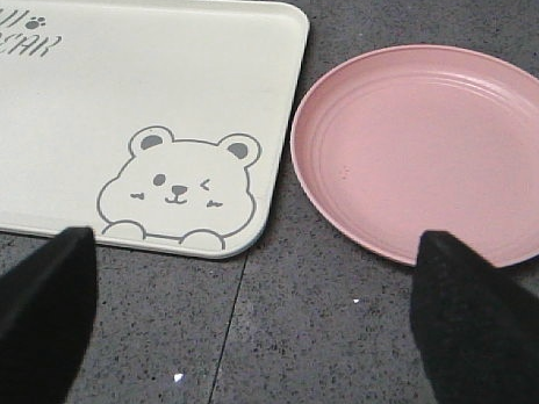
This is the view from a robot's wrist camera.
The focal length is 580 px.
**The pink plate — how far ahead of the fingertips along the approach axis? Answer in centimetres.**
29.1 centimetres ahead.

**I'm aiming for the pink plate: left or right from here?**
Right, as far as I can tell.

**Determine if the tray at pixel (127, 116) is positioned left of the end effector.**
yep

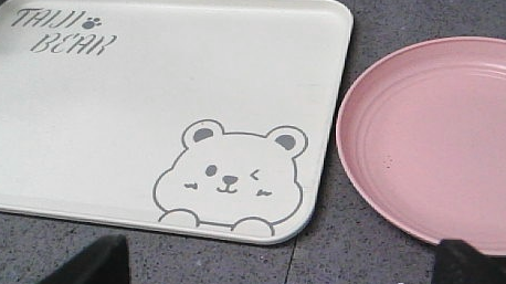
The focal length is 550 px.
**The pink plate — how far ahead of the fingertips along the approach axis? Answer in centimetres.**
27.7 centimetres ahead.

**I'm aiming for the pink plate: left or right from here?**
Right, as far as I can tell.

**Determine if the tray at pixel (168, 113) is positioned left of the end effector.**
yep

